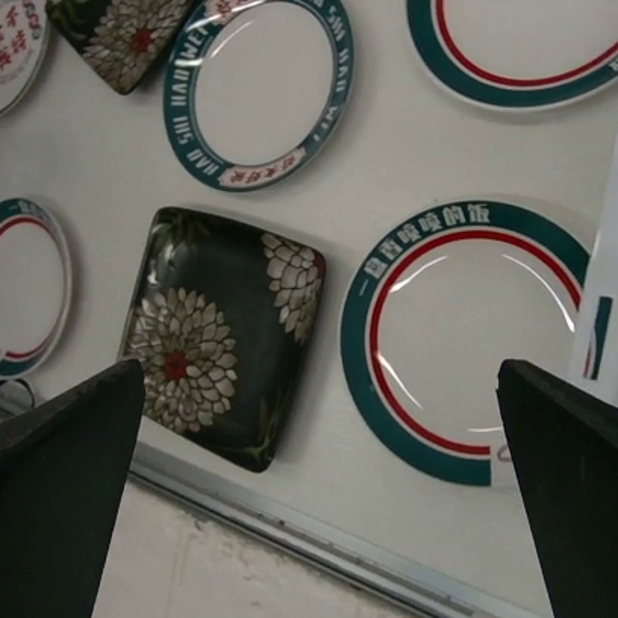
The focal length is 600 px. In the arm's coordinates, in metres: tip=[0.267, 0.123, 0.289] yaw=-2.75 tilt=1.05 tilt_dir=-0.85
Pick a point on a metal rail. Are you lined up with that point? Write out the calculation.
Metal rail: at (288, 520)
Spot straight below the gripper: (537, 361)
Gap right in the image ≈ -0.203 m
Gap up in the image ≈ -0.129 m
Image right, in the arm's axes = (cos(yaw), sin(yaw)) = (cos(-2.75), sin(-2.75)) = (-0.924, -0.382)
Image up, in the arm's axes = (-sin(yaw), cos(yaw)) = (0.382, -0.924)
Move = gap right * image right + gap up * image up = -0.203 * (-0.924, -0.382) + (-0.129) * (0.382, -0.924) = (0.138, 0.197) m
Target = tip + move = (0.267, 0.123) + (0.138, 0.197) = (0.405, 0.320) m
Length of the move = sqrt(0.138^2 + 0.197^2) = 0.241 m
Lined up (within 0.02 m)? 0.241 >= 0.02, so no
